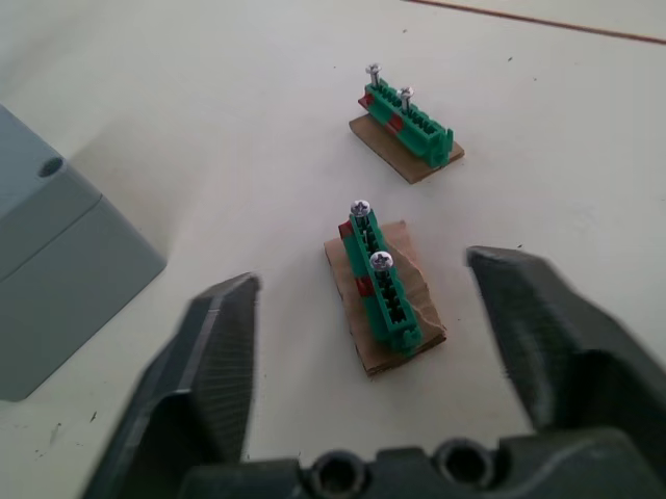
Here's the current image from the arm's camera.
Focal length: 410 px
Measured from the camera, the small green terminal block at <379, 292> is 12.1 cm away.
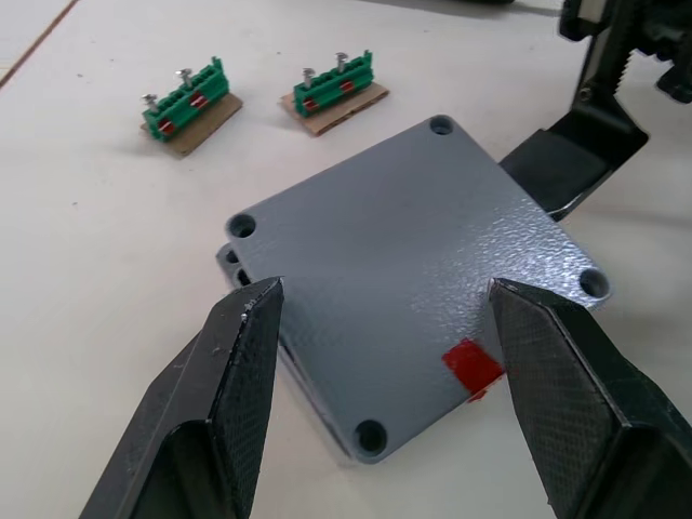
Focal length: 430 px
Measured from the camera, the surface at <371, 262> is 10.7 cm away.
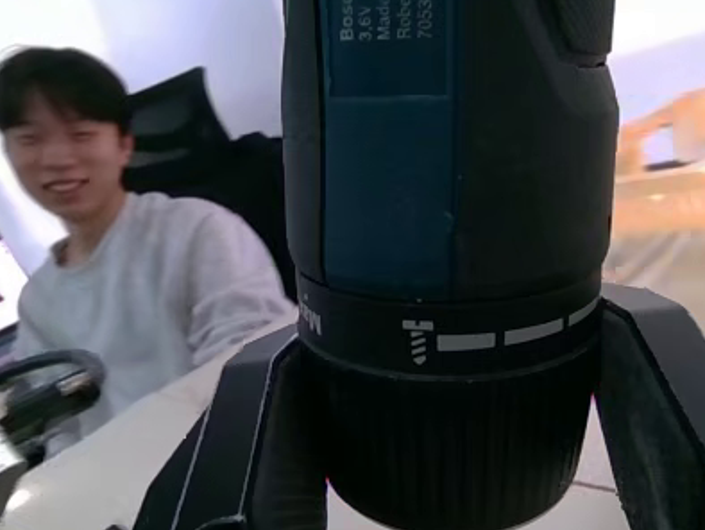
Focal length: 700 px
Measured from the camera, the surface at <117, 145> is 94.2 cm away.
